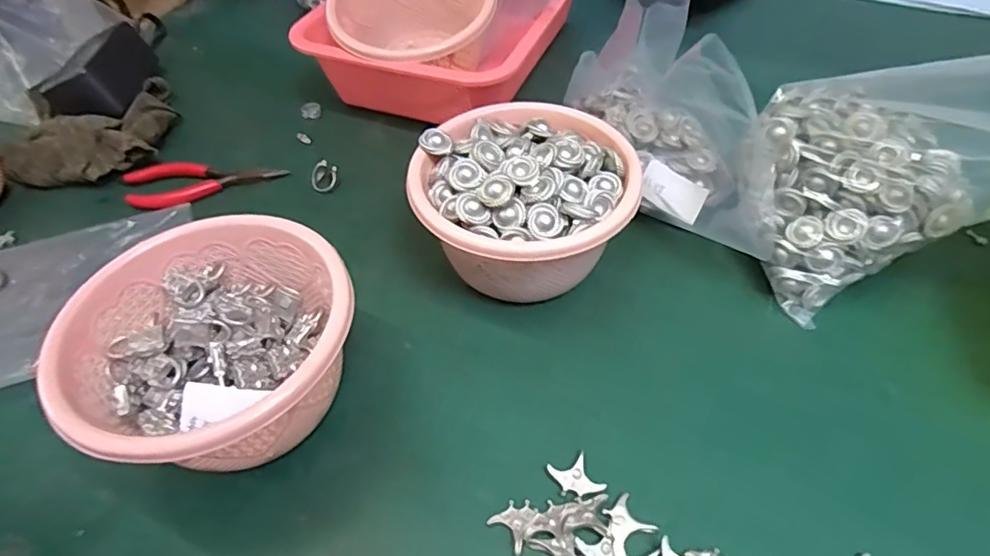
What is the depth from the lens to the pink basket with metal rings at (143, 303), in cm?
31.8
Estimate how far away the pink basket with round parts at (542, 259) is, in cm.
38.4
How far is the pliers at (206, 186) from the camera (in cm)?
48.9
